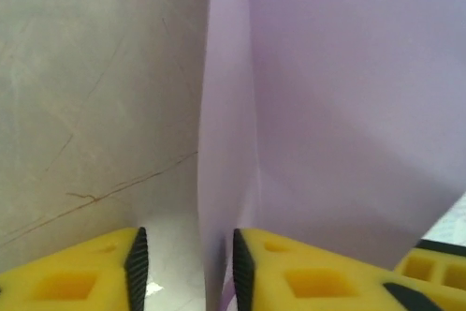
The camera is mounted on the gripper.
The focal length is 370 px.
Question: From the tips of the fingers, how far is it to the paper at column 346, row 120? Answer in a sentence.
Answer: The gap from the gripper tips to the paper at column 346, row 120 is around 2.6 inches.

